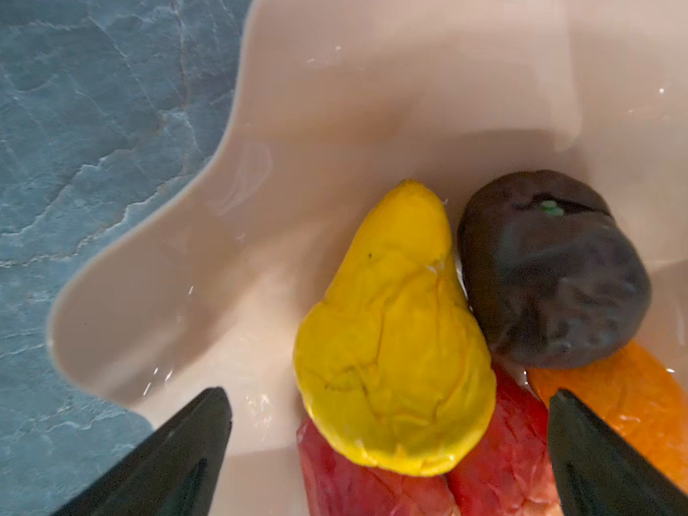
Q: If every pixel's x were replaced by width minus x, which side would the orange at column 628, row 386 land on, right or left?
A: left
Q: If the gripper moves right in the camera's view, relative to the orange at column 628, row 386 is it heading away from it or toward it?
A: toward it
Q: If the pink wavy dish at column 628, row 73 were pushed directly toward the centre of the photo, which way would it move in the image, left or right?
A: left
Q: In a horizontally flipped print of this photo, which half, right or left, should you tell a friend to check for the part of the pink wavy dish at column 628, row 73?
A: left
